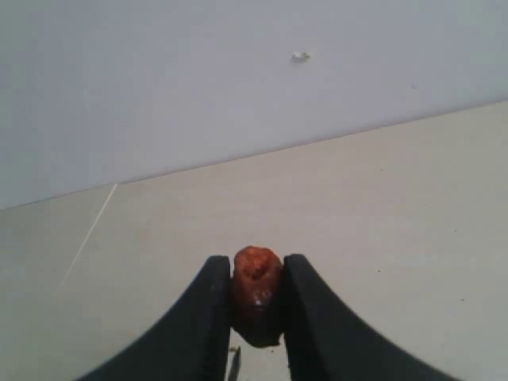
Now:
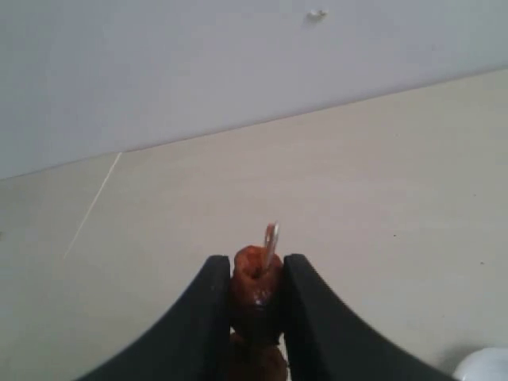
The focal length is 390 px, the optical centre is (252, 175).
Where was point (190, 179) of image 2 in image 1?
[184, 211]
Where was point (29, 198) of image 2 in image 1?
[26, 229]
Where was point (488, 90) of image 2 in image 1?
[468, 127]
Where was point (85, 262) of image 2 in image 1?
[79, 295]
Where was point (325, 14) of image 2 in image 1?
[309, 56]
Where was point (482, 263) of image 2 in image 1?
[465, 299]
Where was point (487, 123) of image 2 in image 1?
[468, 159]
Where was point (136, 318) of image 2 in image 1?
hidden
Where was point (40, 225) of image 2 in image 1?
[35, 256]
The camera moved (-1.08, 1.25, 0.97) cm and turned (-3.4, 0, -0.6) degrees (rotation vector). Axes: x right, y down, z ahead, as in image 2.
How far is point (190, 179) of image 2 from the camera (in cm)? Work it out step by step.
In image 1: (184, 211)
Lens distortion: small
Without the rotation = (184, 211) rotated by (3.4, 0, 0.6) degrees = (184, 187)
Parallax in y = 187 − 179 = 8 px, too small to triangulate
Depth by eye ≈ 59.5 cm
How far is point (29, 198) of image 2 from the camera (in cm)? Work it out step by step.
In image 1: (26, 229)
Lens distortion: small
Without the rotation = (26, 229) rotated by (3.4, 0, 0.6) degrees = (27, 203)
Parallax in y = 203 − 198 = 5 px, too small to triangulate
Depth by eye ≈ 96.5 cm
